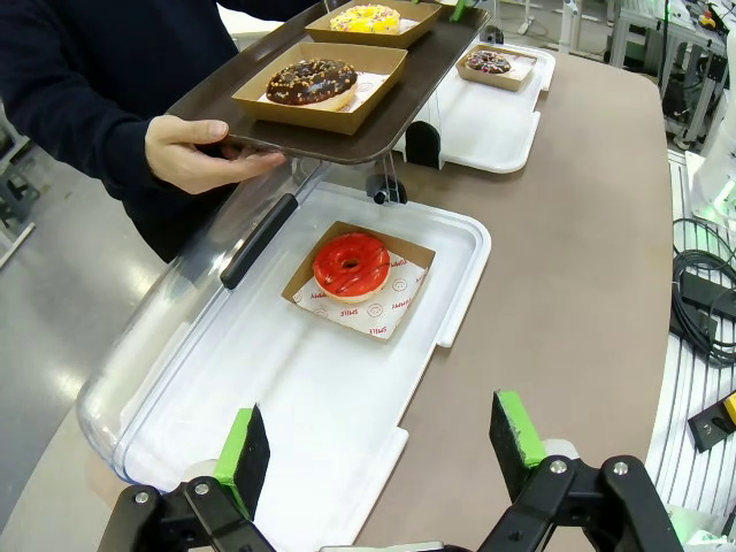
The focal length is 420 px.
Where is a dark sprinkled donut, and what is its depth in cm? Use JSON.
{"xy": [311, 81], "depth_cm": 37.5}
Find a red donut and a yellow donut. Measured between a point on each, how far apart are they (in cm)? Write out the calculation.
Red donut: at (351, 267), depth: about 49.4 cm
Yellow donut: at (369, 17), depth: about 45.9 cm
Offset across the image: about 32.1 cm
Depth offset = 49.4 - 45.9 = 3.5 cm
Distance = sqrt(offset across the image^2 + depth offset^2) = sqrt(32.1^2 + 3.5^2) = 32.3 cm
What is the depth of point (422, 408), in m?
0.419
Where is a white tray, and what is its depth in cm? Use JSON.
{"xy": [334, 388], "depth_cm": 43.9}
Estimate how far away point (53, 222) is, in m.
2.289
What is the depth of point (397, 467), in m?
0.387
